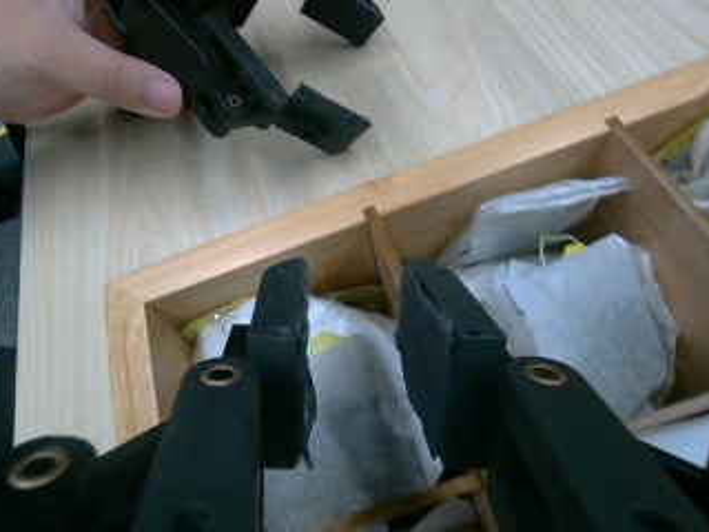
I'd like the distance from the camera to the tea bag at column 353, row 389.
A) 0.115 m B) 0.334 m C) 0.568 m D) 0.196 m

A

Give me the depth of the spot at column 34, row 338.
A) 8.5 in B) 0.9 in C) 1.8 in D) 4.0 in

A

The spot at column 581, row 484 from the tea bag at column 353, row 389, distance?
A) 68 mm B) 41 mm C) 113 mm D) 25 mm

A

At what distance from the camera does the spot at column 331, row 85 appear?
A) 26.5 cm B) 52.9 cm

A

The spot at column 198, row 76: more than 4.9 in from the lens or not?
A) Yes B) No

A

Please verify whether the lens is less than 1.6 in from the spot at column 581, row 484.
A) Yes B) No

B

